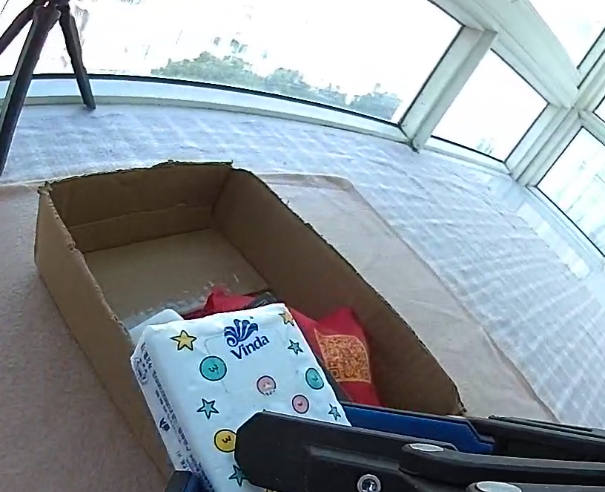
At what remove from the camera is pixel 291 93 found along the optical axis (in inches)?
30.78

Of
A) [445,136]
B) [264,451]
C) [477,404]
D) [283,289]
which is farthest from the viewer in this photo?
[445,136]

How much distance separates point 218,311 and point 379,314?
0.374ft

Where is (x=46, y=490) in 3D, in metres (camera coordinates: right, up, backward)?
(-0.124, -0.111, -0.170)

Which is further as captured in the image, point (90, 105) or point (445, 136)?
point (445, 136)

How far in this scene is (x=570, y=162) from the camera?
1456 mm

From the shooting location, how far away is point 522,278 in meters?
0.722

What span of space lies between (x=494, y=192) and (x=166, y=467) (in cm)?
113.5

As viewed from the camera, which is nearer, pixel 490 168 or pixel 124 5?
pixel 124 5

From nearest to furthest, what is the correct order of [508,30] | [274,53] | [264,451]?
[264,451]
[274,53]
[508,30]

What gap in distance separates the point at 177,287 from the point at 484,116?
1.171m

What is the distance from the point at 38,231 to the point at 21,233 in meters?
0.057

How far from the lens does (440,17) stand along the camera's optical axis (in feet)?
2.745

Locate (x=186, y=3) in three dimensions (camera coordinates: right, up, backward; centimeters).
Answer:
(-14.7, 34.3, -55.3)

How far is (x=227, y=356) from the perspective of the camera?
12.7cm

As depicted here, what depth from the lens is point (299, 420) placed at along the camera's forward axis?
9.8 cm

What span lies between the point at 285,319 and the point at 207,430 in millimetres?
47

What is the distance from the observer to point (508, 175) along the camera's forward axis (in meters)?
1.530

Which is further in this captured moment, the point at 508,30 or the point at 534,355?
the point at 508,30

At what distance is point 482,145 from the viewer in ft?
4.415

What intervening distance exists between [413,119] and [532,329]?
0.575 meters

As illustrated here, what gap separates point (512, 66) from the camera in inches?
42.66

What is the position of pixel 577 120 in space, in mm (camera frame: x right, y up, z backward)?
(961, 506, -1378)
